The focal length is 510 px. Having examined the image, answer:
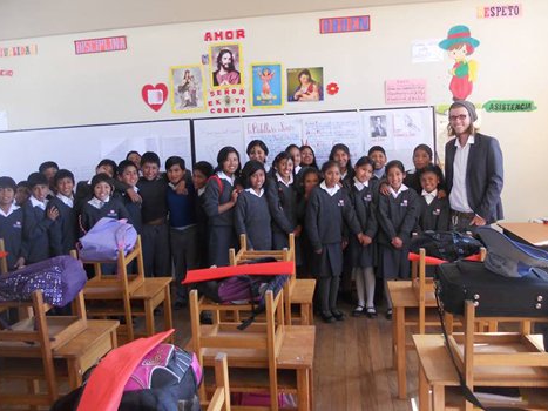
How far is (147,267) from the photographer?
13.1ft

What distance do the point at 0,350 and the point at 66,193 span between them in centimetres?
201

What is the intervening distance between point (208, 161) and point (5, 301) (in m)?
2.76

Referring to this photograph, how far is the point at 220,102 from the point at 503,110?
2.35 meters

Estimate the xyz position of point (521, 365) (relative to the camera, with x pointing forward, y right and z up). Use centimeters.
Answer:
(156, 73, -48)

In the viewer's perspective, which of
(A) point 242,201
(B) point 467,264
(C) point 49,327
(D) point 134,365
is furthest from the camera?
(A) point 242,201

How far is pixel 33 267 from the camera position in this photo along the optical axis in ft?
6.87

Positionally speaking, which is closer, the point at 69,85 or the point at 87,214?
the point at 87,214

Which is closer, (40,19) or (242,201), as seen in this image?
(242,201)

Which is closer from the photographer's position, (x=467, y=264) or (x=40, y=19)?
(x=467, y=264)

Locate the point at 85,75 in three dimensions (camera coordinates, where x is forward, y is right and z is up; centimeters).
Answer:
(469, -175, 120)

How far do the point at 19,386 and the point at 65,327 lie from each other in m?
0.90

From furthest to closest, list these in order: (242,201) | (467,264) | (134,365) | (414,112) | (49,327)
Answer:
1. (414,112)
2. (242,201)
3. (49,327)
4. (467,264)
5. (134,365)

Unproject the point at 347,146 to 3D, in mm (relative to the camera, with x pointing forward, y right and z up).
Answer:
(4392, 625, 503)

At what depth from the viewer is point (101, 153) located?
4.71m

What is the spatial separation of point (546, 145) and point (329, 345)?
8.24 feet

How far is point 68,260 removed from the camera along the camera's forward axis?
7.05 ft

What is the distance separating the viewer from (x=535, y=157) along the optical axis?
14.0ft

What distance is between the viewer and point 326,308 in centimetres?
367

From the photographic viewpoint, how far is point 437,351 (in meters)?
1.73

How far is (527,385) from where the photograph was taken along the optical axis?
5.07ft

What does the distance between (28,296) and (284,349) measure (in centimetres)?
100

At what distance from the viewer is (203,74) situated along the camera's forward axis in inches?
178
